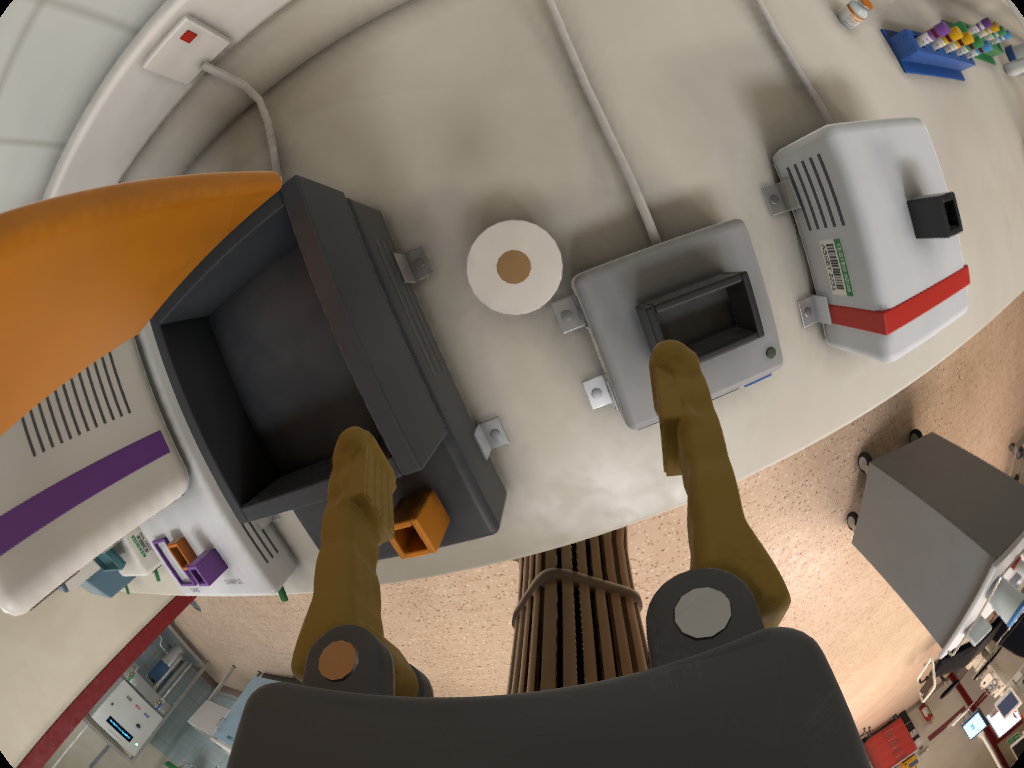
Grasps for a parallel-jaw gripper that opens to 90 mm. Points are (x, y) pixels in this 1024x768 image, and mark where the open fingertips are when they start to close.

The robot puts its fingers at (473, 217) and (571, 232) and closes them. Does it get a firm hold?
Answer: No

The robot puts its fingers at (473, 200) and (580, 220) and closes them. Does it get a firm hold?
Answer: No

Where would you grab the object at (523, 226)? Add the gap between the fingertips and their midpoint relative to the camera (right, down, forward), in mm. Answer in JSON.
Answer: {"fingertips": [[489, 317], [545, 220]], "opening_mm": 90, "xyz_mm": [4, -91, 292]}

